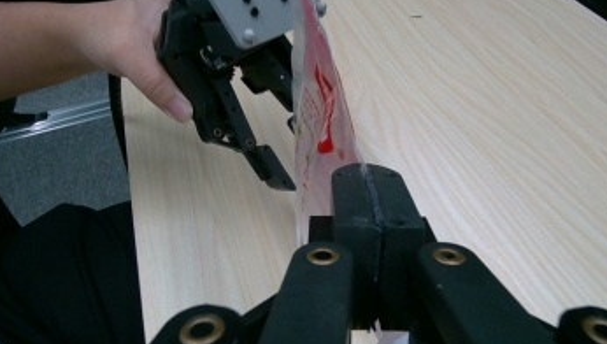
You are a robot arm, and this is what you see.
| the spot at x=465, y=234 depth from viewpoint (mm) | 306 |
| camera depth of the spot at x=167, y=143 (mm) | 394 |
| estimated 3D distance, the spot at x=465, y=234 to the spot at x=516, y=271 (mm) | 46 |
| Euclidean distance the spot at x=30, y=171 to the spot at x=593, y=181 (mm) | 1391 |
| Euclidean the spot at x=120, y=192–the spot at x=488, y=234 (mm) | 1068 |
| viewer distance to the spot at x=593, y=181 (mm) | 325 |
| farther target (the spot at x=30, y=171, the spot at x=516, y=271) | spot at x=30, y=171 |
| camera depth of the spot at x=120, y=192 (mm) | 1130 |
